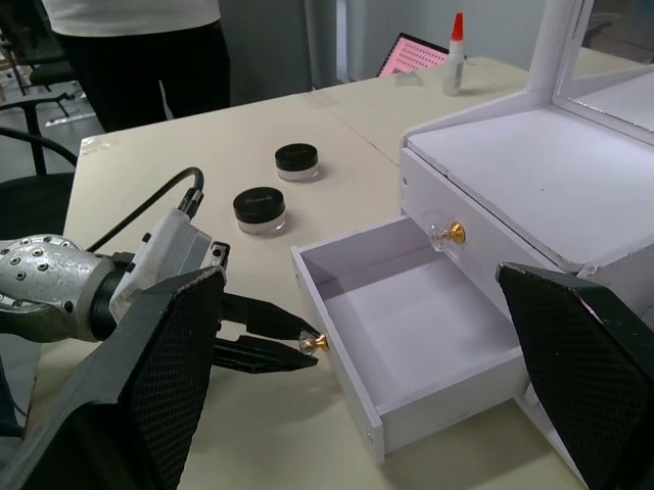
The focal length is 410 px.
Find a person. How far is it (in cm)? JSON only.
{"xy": [134, 42], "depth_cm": 87.5}
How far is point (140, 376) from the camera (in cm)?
6.0
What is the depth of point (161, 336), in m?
0.067
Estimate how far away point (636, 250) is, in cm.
17.8
